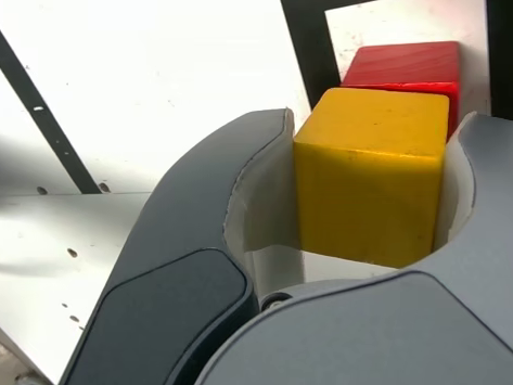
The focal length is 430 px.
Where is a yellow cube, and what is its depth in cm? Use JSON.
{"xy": [369, 146], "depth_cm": 10.7}
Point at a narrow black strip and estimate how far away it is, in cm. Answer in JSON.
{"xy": [27, 91], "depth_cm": 26.2}
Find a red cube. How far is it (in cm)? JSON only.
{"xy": [410, 67], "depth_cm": 15.3}
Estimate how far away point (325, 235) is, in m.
0.121
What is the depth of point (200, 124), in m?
0.233
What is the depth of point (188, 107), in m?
0.229
